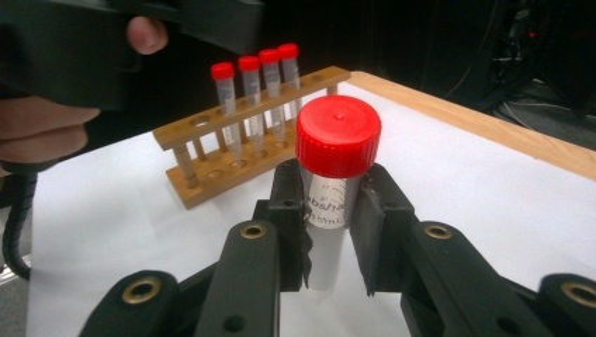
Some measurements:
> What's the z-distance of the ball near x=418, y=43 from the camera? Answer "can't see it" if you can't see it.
can't see it
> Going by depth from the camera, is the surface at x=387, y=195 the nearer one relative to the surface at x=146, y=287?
nope
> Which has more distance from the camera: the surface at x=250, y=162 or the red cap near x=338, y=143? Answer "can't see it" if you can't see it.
the surface at x=250, y=162
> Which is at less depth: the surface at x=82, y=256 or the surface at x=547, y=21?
the surface at x=82, y=256
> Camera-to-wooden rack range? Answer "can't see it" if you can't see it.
around 12.1 inches
